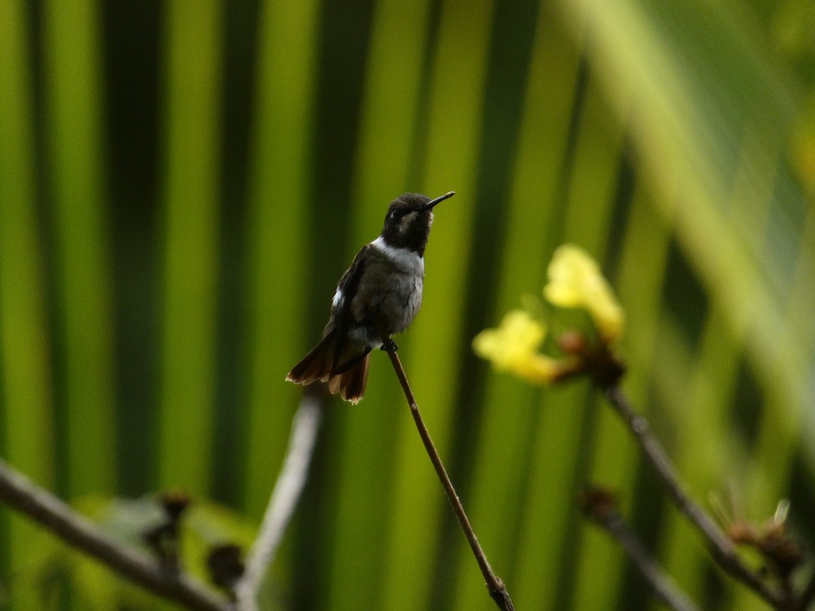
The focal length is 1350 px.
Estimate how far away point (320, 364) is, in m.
0.36
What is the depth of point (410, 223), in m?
0.34
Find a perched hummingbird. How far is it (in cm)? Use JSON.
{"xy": [372, 299], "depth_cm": 35.0}
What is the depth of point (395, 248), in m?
0.35
